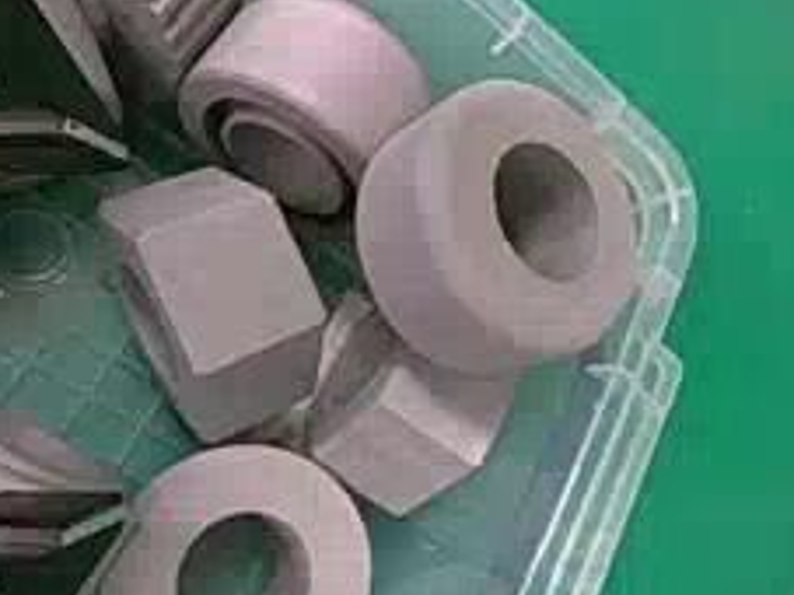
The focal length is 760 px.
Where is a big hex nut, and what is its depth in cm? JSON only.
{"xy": [225, 309], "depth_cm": 25.0}
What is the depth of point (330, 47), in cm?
26.8
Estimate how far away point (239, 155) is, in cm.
31.3
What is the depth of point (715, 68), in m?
0.53
